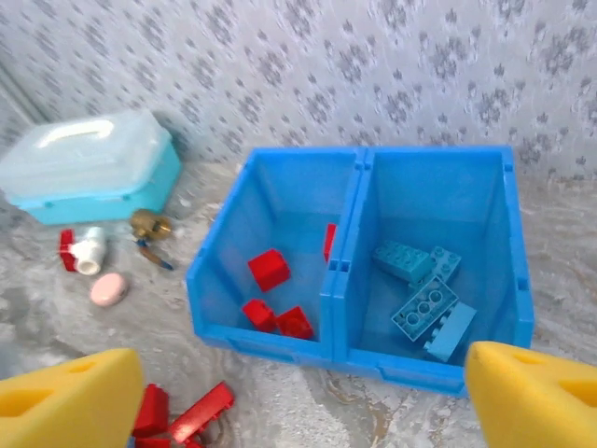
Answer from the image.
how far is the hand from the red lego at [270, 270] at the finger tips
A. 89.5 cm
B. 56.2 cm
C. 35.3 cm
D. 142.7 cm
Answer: C.
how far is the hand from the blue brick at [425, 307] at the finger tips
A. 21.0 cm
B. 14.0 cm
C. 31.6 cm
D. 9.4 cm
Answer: C.
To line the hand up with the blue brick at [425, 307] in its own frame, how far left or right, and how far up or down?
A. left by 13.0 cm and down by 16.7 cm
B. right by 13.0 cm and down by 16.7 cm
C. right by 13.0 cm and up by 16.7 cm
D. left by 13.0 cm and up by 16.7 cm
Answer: B.
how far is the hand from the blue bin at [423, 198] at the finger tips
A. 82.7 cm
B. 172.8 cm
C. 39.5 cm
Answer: C.
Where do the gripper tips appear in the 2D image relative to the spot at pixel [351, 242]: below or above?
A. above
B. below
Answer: B.
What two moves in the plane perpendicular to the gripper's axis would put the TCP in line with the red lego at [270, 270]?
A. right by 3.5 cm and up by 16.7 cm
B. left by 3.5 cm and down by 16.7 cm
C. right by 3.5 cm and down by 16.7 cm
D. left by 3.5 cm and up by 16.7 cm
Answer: B.
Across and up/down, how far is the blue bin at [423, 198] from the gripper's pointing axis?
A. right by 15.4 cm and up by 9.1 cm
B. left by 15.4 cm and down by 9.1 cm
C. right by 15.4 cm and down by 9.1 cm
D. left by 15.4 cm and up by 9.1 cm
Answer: C.
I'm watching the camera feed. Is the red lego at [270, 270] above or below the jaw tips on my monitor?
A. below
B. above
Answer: B.
